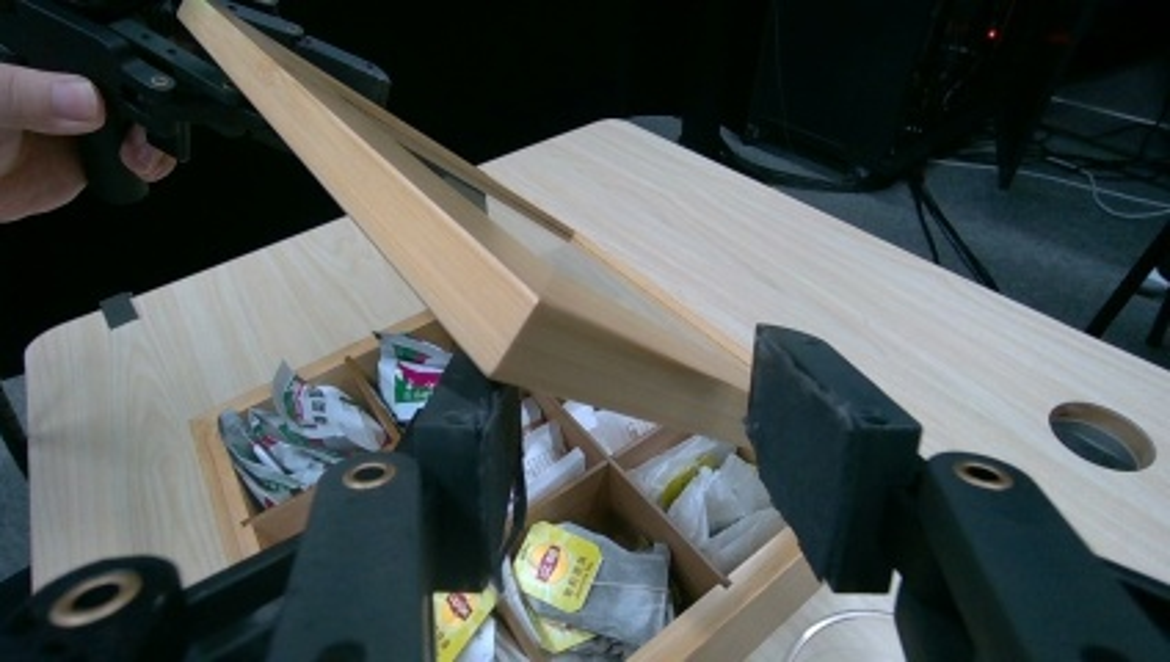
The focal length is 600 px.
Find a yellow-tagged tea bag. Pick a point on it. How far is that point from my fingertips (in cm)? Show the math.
Where the fingertips would meet: pixel (631, 365), depth ~ 11.2 cm
Yellow-tagged tea bag: pixel (558, 558), depth ~ 24.1 cm
Ahead = object depth - fingertip depth = 24.1 - 11.2 = 12.9 cm
Right of the fingertips ~ -1.9 cm
Down from the fingertips ~ 8.6 cm
Distance = sqrt(ahead**2 + right**2 + down**2) = sqrt(12.9**2 + (-1.9)**2 + 8.6**2) = 15.6 cm
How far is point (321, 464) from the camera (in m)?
0.280
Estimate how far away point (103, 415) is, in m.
0.403
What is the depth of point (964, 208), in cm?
165.1
